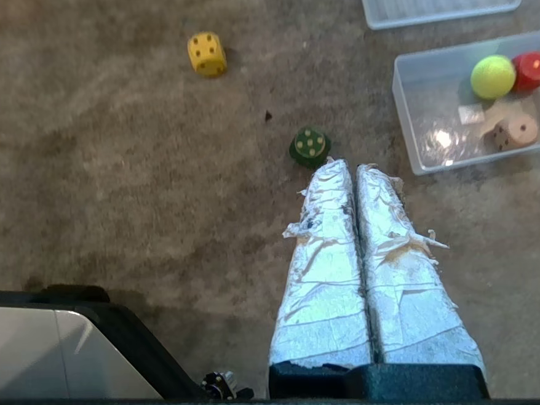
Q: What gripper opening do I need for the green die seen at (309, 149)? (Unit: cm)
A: 5.5 centimeters
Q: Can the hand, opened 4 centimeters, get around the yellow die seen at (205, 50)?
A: no
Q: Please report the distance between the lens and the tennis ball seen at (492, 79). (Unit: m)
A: 0.611 meters
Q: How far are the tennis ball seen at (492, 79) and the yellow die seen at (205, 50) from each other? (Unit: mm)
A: 447 millimeters
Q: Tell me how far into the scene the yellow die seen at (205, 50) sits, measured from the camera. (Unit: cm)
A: 62.0 centimeters
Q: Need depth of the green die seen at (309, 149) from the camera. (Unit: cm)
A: 58.9 centimeters
